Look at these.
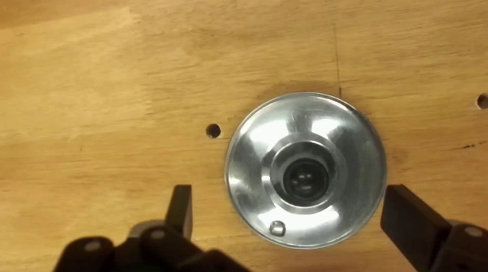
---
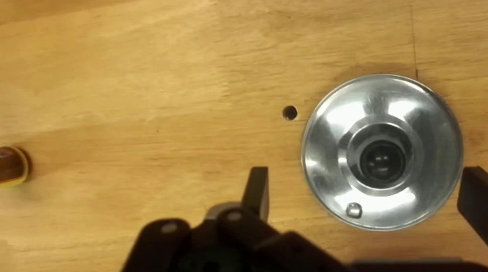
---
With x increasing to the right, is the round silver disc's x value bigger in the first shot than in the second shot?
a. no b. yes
a
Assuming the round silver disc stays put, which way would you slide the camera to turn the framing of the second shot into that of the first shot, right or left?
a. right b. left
a
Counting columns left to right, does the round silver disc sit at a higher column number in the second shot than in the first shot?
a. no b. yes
b
